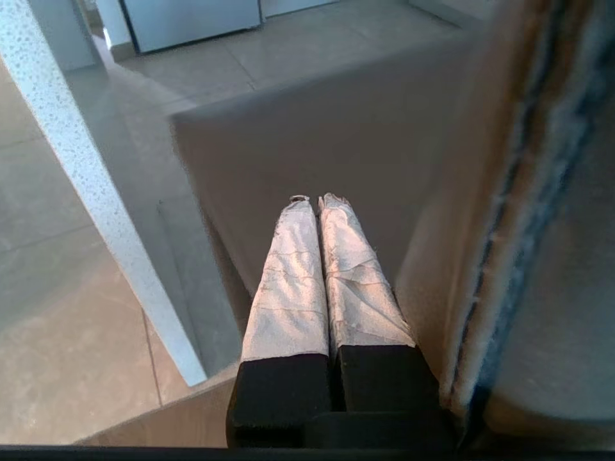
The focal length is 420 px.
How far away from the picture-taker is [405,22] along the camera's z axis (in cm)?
215.1

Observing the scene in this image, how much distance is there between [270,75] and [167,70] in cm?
51.4

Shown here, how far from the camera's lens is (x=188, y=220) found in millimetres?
1200

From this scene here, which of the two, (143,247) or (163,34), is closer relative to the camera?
(143,247)

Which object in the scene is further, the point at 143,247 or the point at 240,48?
the point at 240,48

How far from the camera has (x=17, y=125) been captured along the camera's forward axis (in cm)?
165.0

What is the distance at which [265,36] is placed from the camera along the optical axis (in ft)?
7.013

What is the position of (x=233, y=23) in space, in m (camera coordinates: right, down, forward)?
(-0.386, -1.072, 2.139)

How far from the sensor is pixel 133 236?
541 millimetres

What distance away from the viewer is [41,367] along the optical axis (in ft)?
2.880

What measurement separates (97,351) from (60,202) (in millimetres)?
616

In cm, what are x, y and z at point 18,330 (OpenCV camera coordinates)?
(-69.9, 24.0, 95.0)

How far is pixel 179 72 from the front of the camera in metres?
1.898

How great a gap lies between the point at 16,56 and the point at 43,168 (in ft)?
4.149

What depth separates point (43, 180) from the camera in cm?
137.7

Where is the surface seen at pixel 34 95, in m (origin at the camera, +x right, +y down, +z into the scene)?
(-0.266, -0.132, 0.387)

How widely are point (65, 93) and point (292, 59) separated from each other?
1.665 metres

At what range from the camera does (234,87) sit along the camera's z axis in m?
1.764

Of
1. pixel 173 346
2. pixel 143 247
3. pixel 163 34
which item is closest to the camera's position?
pixel 143 247

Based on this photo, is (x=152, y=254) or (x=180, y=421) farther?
(x=180, y=421)

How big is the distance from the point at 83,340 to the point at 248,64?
1438mm

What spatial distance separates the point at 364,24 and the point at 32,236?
71.83 inches

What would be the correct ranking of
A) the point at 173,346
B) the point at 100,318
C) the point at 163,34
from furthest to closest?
the point at 163,34 → the point at 100,318 → the point at 173,346
